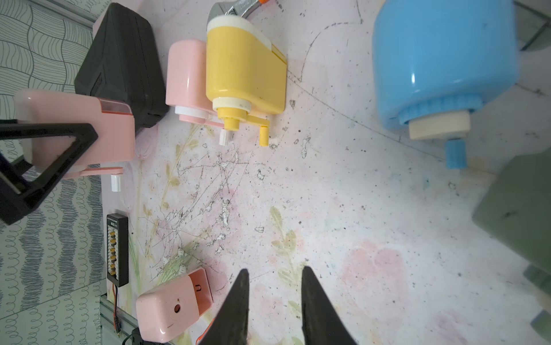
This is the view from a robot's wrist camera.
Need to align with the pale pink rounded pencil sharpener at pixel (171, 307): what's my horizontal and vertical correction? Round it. 12 centimetres left, 16 centimetres down
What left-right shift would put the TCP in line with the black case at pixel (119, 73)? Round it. 24 centimetres left
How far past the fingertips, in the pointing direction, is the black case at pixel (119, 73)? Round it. 27 centimetres
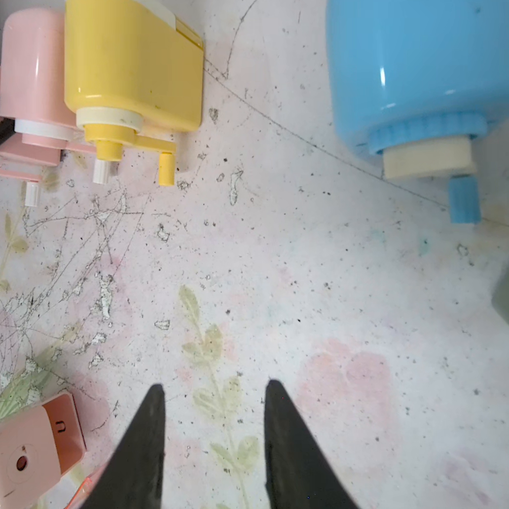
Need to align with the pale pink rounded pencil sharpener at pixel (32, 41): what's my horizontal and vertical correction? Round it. 11 centimetres left, 8 centimetres up
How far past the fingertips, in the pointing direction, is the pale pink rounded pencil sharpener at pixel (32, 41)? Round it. 16 centimetres
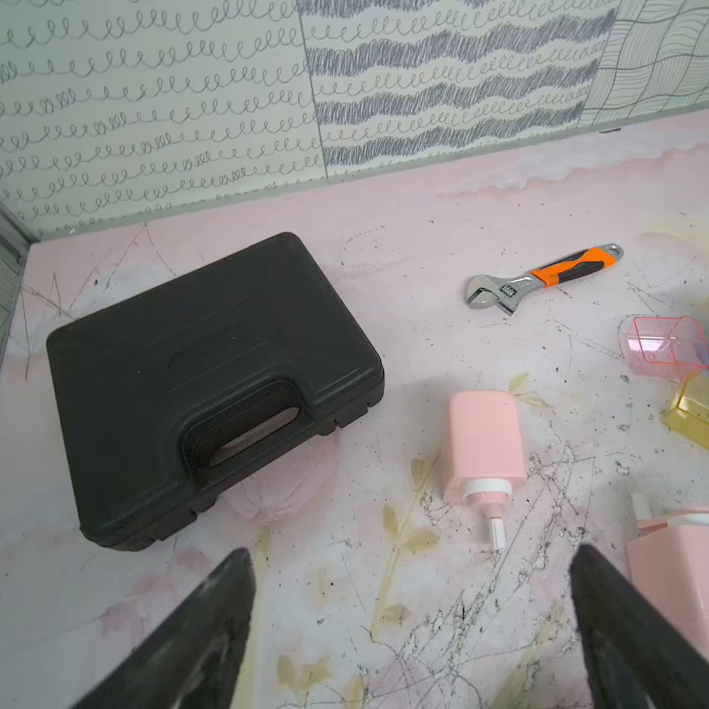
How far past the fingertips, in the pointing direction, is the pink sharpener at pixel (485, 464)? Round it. 14 centimetres
